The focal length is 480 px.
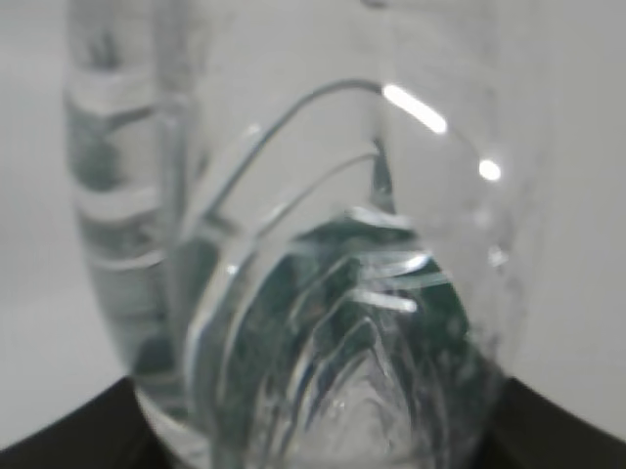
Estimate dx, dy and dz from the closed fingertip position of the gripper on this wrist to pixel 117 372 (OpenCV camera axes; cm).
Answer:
(-15.9, 10.1, 27.2)

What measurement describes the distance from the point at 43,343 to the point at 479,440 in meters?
0.327

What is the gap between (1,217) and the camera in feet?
0.906

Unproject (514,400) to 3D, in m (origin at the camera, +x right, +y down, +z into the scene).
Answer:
(0.032, 0.029, 0.077)

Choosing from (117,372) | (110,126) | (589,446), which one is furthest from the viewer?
(117,372)

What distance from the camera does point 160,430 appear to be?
74 mm

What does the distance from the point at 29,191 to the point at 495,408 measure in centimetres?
29.6

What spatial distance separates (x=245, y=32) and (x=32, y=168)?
0.166m

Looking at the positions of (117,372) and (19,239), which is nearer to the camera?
(19,239)

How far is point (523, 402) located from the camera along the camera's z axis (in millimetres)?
76

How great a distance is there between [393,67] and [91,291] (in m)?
0.270

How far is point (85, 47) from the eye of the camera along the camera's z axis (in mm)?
298

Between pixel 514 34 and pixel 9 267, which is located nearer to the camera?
pixel 9 267

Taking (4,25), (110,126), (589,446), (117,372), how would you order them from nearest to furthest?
(589,446), (4,25), (110,126), (117,372)

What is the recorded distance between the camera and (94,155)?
1.026 ft

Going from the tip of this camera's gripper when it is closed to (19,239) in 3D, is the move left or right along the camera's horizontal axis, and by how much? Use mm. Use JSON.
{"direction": "left", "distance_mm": 176}

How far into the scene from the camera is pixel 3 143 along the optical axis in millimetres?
268

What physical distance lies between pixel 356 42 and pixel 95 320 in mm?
281

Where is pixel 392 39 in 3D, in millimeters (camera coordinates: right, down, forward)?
(57, -131, 355)

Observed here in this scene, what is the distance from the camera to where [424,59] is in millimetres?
356

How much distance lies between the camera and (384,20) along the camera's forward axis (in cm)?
35.4

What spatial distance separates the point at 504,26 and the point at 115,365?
1.300ft

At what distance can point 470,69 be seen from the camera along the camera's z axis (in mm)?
356

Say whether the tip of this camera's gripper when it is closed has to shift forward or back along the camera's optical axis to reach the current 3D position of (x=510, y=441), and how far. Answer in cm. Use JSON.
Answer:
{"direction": "back", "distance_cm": 5.7}

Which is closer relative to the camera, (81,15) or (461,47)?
(81,15)

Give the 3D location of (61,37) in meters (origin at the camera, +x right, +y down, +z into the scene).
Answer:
(-0.149, -0.106, 0.284)

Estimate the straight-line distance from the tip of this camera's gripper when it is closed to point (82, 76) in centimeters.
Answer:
25.5
